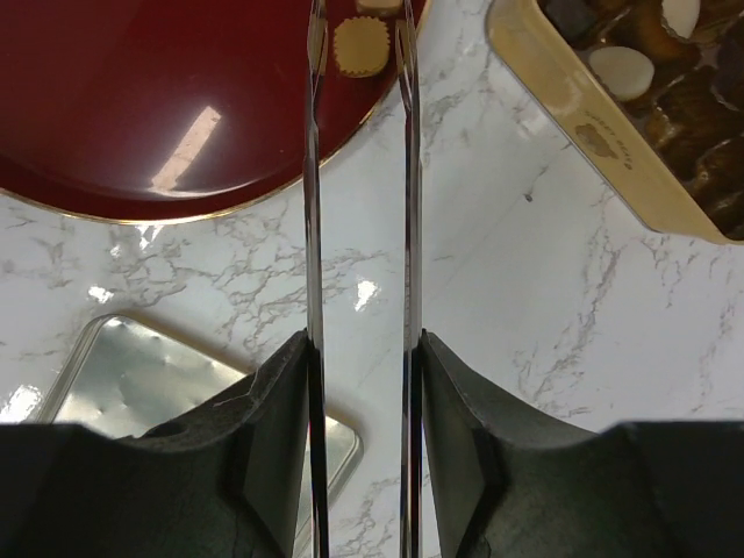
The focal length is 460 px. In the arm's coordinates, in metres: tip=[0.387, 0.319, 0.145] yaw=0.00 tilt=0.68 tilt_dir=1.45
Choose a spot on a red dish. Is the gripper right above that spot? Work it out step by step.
Red dish: at (148, 109)
Where the gripper would land: (344, 274)
Error right in the picture ≈ -0.104 m
Error up in the picture ≈ 0.094 m
Picture right, in the arm's axes = (cos(yaw), sin(yaw)) = (cos(0.00), sin(0.00)) = (1.000, 0.000)
Picture up, in the arm's axes = (-sin(yaw), cos(yaw)) = (0.000, 1.000)
Move = error right × picture right + error up × picture up = -0.104 × (1.000, 0.000) + 0.094 × (0.000, 1.000) = (-0.104, 0.094) m
Target = tip + move = (0.387, 0.319) + (-0.104, 0.094) = (0.283, 0.413) m
Distance to move = √((-0.104)² + 0.094²) = 0.140 m
Lined up (within 0.02 m)? 0.140 ≥ 0.02, so no
